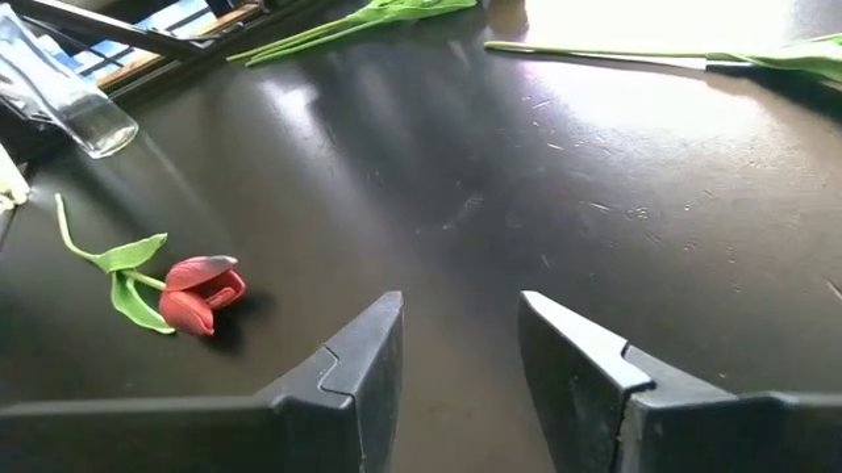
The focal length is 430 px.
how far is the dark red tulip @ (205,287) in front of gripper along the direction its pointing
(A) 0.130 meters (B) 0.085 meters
(A) 0.130 meters
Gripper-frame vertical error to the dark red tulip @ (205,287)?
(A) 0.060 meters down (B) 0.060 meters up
(A) 0.060 meters down
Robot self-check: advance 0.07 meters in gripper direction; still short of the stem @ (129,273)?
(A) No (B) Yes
(B) Yes
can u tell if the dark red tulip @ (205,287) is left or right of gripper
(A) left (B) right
(A) left
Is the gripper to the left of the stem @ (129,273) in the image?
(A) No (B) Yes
(A) No
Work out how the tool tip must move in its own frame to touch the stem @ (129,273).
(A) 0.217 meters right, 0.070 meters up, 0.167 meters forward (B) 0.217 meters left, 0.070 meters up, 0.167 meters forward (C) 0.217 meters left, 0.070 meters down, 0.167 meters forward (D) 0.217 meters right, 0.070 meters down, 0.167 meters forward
(C) 0.217 meters left, 0.070 meters down, 0.167 meters forward
